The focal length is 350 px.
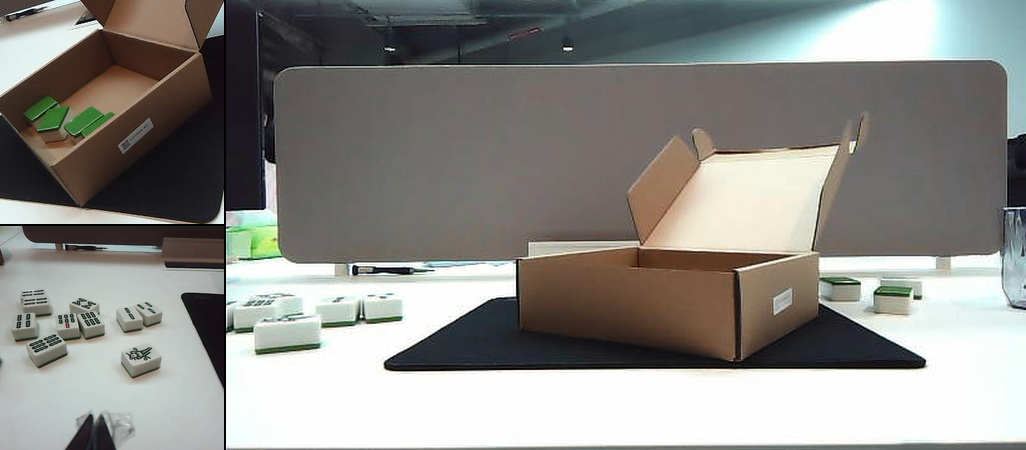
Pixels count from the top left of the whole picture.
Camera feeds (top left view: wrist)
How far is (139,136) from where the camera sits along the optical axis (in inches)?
13.57

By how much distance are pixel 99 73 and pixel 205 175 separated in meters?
0.26

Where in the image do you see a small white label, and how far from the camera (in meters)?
(136,136), 0.342 meters

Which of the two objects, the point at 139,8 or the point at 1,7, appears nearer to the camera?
the point at 139,8

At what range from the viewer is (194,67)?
35.4cm

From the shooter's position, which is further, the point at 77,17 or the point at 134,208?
the point at 77,17

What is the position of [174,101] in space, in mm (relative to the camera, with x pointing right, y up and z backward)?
(62, 11, -355)

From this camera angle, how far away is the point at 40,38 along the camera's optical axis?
2.543 feet

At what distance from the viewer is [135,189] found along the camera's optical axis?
331mm

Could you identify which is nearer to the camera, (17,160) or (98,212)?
(98,212)

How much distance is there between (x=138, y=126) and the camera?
0.34 meters

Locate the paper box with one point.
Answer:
[106, 108]

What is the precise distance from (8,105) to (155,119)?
0.21 meters

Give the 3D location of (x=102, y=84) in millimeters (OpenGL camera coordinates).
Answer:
(-13, 40, -504)

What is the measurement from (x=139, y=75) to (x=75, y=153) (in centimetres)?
20.8

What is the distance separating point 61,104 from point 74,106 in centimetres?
3.0

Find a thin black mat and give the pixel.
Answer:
(182, 166)

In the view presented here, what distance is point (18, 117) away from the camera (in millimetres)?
477

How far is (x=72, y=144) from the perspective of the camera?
1.382ft

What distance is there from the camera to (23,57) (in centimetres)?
72.6
